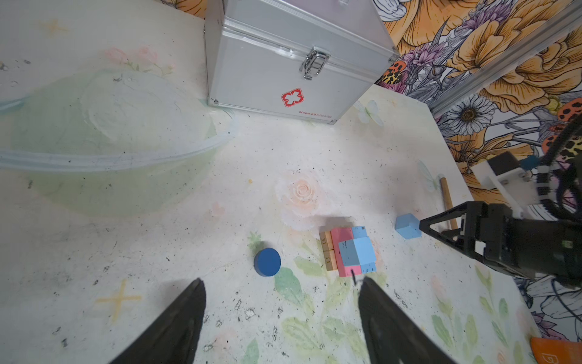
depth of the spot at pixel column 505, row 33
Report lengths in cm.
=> approximately 52.7 centimeters
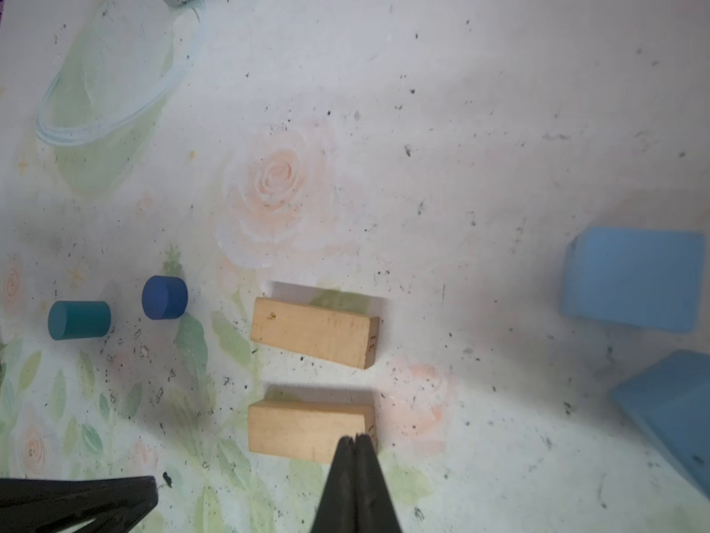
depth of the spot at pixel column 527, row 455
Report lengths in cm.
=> approximately 12.6 centimeters
